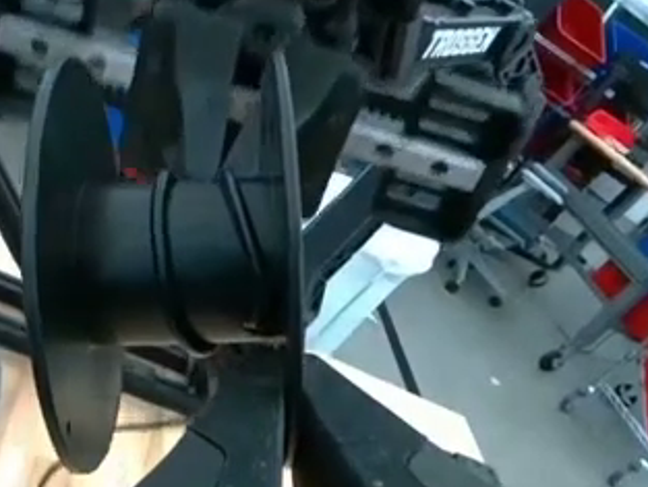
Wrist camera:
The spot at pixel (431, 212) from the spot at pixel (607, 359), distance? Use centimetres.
373.6 centimetres
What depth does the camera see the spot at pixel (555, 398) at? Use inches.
131.8 inches
